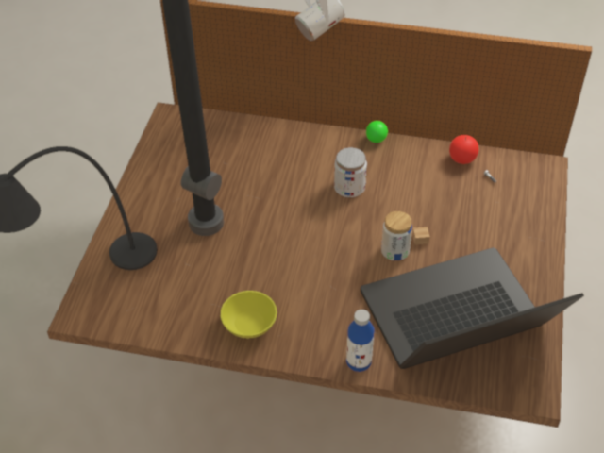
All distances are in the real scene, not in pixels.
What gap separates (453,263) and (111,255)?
79.5 centimetres

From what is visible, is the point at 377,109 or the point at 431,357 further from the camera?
the point at 377,109

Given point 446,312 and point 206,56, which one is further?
point 206,56

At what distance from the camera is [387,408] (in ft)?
8.682

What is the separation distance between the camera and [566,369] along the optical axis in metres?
2.729

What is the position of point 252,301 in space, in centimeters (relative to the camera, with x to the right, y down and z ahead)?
(-11.1, 16.8, 210.9)

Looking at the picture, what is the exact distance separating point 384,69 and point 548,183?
0.534m

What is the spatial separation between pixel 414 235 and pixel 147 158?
729mm

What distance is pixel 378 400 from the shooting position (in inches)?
104.85

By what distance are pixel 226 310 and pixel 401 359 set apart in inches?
15.69

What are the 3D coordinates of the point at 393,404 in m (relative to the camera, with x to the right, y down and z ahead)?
(0.256, 0.500, 2.655)

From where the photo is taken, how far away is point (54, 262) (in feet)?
9.892

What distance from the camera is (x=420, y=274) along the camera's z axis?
7.109 ft

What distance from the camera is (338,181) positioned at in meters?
2.322

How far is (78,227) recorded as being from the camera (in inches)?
122.68

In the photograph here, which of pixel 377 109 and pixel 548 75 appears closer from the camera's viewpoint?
pixel 548 75

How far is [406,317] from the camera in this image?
6.832 feet
